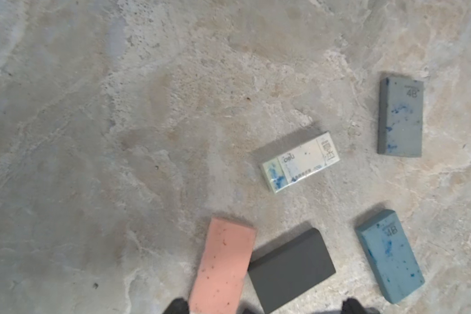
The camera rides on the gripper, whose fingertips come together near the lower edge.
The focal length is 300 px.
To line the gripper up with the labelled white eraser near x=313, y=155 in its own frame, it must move 5 mm up.
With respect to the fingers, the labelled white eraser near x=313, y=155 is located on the right.
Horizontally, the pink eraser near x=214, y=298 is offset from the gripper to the left.
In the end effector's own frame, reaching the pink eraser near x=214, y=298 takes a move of 27 mm left, 49 mm down and 41 mm forward.
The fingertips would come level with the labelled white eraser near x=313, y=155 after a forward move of 82 mm.
